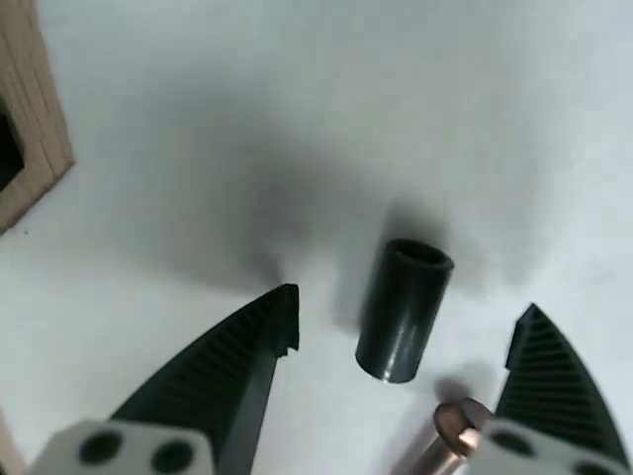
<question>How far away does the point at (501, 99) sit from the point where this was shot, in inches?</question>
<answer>about 4.2 inches</answer>
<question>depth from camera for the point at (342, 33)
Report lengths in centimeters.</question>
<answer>about 10.0 centimeters</answer>
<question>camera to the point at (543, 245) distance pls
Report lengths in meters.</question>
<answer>about 0.119 meters</answer>
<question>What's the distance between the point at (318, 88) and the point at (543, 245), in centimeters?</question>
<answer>about 7.2 centimeters</answer>
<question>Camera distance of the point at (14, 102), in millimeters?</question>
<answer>about 101 millimeters</answer>
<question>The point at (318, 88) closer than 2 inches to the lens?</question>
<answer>no</answer>
